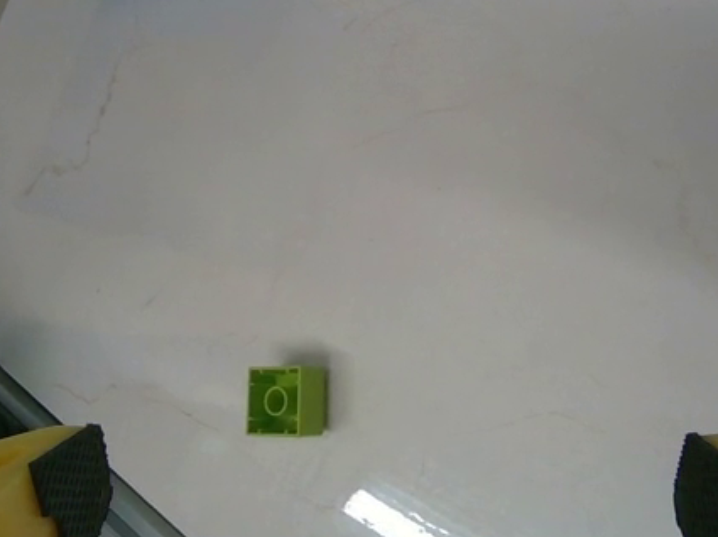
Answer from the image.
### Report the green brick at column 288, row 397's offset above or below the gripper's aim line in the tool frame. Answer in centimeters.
down 13.8 cm

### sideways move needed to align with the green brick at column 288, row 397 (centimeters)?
left 4.7 cm

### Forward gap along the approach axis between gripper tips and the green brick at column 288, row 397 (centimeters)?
approx. 16.9 cm

